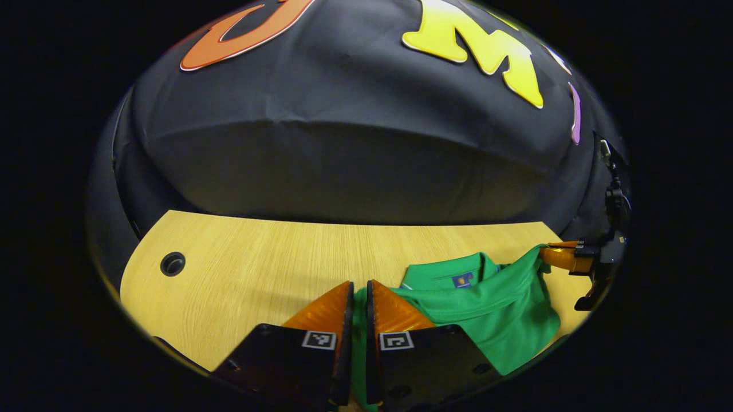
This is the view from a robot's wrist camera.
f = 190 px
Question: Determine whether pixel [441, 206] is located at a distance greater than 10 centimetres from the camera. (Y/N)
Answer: Y

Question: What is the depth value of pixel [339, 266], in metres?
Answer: I'd estimate 0.239 metres.

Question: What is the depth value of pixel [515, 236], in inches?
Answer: Depth: 14.2 inches.

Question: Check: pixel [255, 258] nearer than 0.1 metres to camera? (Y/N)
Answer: N

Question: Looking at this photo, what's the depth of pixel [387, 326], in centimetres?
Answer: About 7.9 centimetres from the camera.

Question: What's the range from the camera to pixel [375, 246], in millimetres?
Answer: That's 283 millimetres.

